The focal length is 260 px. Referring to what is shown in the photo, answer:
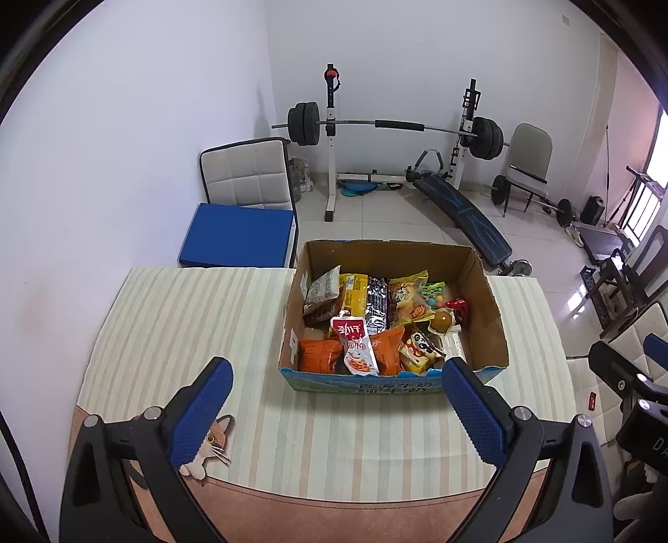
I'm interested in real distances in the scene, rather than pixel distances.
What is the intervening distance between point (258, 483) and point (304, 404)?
0.541ft

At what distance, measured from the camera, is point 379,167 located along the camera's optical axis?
200.6cm

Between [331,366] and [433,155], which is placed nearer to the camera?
[331,366]

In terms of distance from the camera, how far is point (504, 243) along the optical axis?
1.498 m

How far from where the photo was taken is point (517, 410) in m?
0.065

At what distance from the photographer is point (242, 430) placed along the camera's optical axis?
14.31 inches

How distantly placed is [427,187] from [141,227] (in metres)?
1.786

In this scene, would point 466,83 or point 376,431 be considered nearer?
point 376,431

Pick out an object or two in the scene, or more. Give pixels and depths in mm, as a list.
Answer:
- table (175, 318): 510 mm
- blue cushion (238, 234): 957 mm
- barbell rack (397, 125): 1444 mm
- open cardboard box (489, 309): 384 mm
- brown egg pack (443, 322): 416 mm
- cat-print mat (209, 451): 332 mm

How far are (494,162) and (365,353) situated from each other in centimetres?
235.3

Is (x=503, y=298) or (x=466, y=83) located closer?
(x=503, y=298)

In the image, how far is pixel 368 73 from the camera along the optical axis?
1.399m

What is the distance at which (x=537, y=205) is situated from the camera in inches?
80.16

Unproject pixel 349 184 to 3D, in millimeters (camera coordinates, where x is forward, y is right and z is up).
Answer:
(2045, 120, 829)

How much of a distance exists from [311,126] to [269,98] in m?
0.531

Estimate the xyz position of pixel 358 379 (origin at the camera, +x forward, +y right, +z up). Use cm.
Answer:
(31.9, 3.0, -12.6)

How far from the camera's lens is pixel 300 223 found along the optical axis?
1.857m

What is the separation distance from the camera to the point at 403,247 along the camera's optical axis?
469 mm
